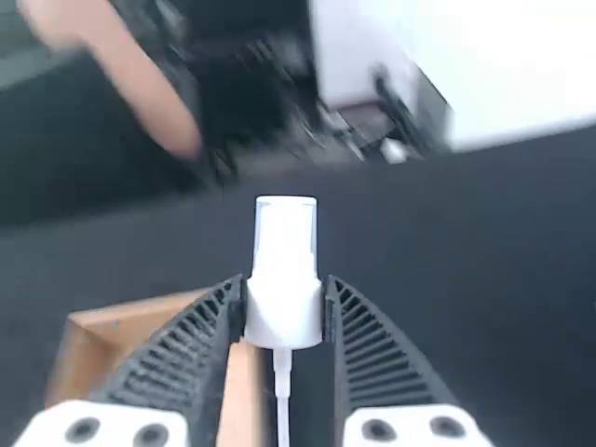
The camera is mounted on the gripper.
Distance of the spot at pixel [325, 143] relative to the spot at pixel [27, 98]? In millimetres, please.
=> 1209
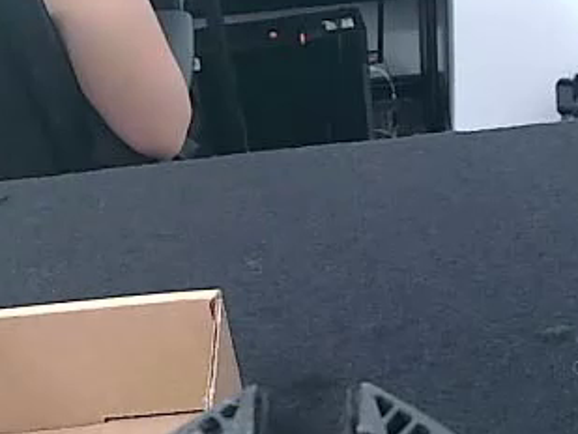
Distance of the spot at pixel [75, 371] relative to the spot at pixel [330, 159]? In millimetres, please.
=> 172
